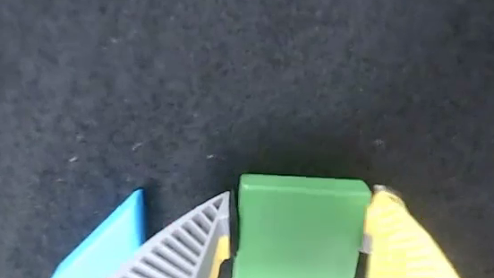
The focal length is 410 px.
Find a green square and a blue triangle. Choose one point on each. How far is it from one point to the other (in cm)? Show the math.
Green square: pixel (300, 223), depth ≈ 10.3 cm
Blue triangle: pixel (111, 246), depth ≈ 10.9 cm
Gap in the image plane ≈ 5.0 cm
Depth gap = 10.9 - 10.3 = 0.6 cm
Straight-line distance = sqrt(gap in the image plane^2 + depth gap^2) = sqrt(5.0^2 + 0.6^2) = 5.0 cm
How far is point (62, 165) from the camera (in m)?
0.105
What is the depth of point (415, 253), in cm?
9.6
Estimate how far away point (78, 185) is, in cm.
10.8
